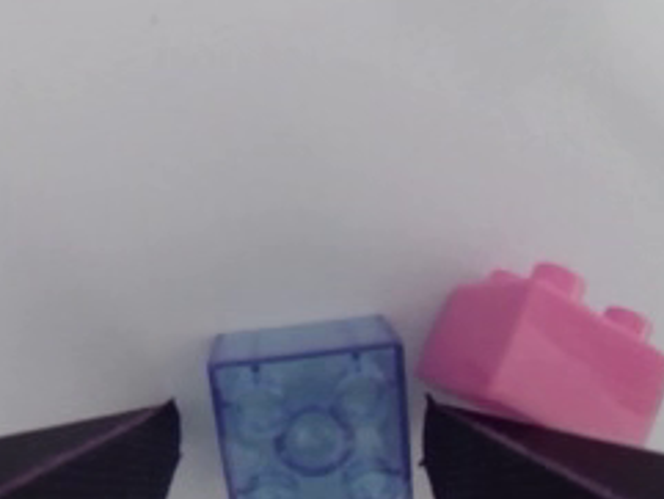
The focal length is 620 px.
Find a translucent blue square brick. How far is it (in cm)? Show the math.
Pixel: (309, 379)
Endpoints: (219, 433), (405, 410)
Span in the image = sqrt((405 - 219)**2 + (433 - 410)**2) = 187 px
Actual span ~ 3.0 cm
Depth = focal length * actual span / span in the image = 620 * 3.0 / 187 = 9.9 cm
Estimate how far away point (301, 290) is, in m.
0.11
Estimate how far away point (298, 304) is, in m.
0.11
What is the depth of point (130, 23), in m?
0.11
